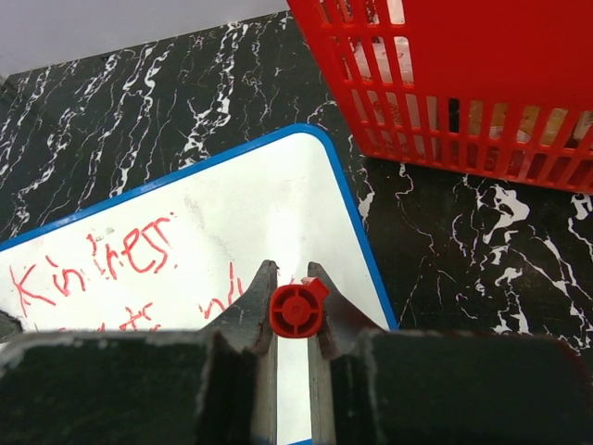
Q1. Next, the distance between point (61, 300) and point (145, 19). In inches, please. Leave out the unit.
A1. 20.2

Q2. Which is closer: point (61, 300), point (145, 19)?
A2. point (61, 300)

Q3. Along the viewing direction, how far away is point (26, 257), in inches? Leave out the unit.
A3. 9.9

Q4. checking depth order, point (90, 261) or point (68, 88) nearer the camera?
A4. point (90, 261)

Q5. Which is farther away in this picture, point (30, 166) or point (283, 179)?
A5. point (30, 166)

